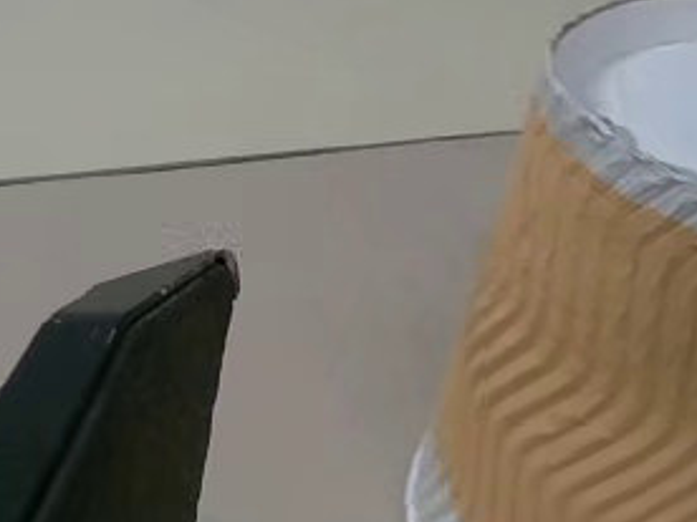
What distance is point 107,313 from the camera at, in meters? Around 0.080 m.
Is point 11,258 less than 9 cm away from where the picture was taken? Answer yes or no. No.
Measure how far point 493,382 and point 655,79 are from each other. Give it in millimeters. 43 mm or so.
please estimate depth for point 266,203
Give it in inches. It's 9.0 in away.
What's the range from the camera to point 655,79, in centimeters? That's 11.6 cm.
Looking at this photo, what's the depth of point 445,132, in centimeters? Roughly 25.4 cm from the viewpoint.
